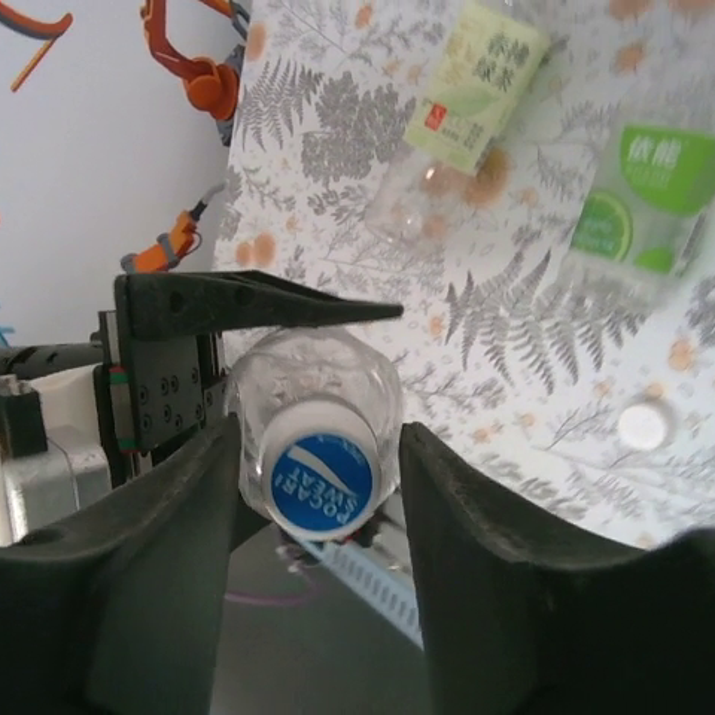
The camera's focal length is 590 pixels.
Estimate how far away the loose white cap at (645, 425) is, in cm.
35.6
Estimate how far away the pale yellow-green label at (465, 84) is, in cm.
40.7
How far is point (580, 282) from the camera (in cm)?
37.9
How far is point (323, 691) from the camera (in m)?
0.592
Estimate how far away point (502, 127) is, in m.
0.415
